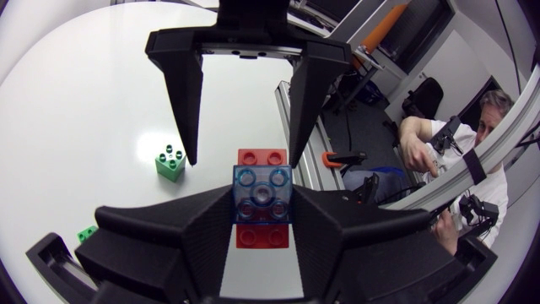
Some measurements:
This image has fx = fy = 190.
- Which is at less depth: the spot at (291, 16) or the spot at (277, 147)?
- The spot at (277, 147).
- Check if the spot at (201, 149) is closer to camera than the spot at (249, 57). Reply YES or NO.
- NO.
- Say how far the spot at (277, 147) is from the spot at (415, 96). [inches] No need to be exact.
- Roughly 103 inches.
